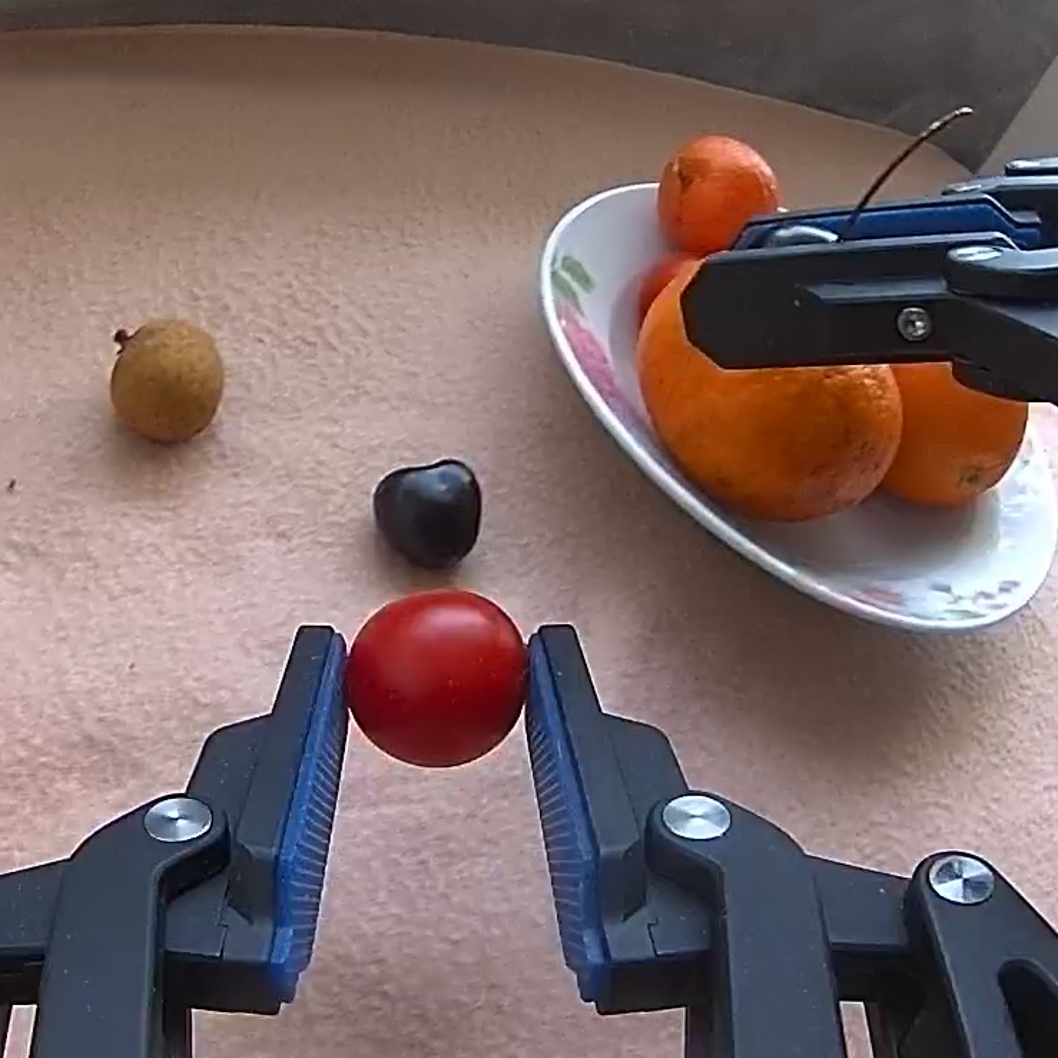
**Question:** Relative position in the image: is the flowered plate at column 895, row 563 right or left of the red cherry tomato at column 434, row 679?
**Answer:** Right.

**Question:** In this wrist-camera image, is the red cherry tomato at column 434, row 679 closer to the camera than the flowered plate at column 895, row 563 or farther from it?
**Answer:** Closer.

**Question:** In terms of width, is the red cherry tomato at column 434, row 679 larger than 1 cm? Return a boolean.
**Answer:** True

